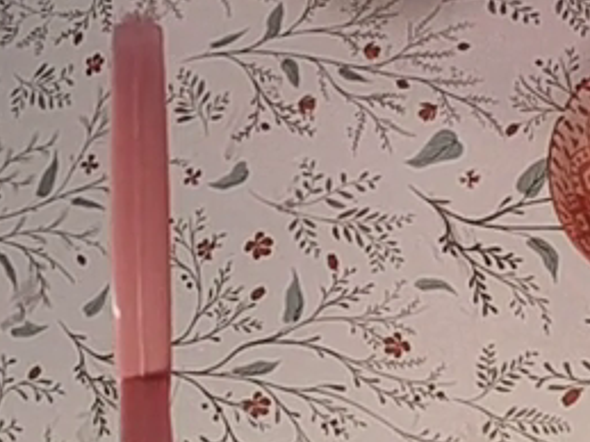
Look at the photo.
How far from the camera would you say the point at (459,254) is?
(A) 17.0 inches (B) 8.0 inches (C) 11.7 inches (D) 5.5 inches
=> A
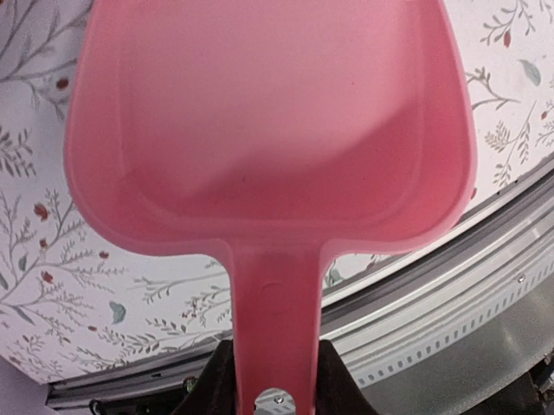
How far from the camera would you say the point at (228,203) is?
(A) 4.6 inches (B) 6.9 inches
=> A
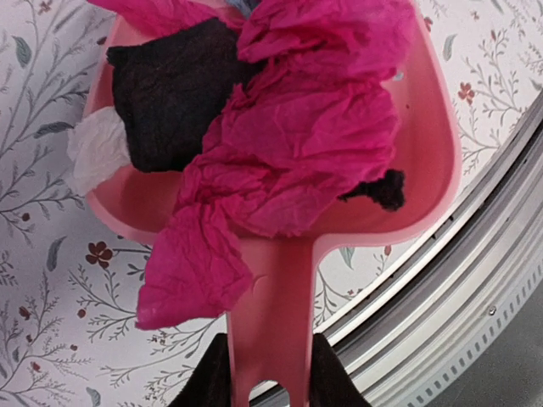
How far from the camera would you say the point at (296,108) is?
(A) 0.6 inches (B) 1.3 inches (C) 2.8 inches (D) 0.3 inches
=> C
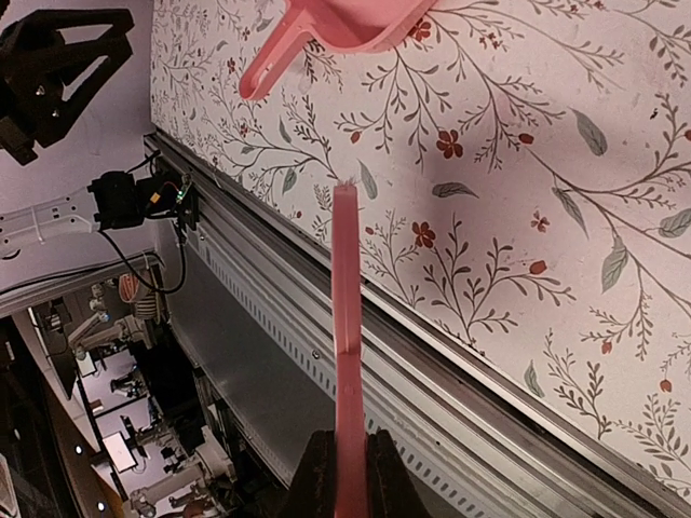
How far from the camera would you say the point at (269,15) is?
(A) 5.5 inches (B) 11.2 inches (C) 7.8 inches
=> B
